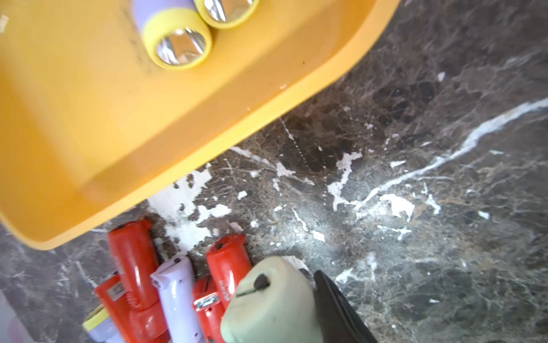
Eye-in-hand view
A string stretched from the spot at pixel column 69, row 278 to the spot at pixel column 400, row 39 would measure 17.2 in.
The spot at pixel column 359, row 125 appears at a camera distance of 6.0 in.
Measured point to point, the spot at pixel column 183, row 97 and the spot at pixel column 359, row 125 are 5.9 in apart.
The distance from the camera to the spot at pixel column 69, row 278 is 10.0 in.
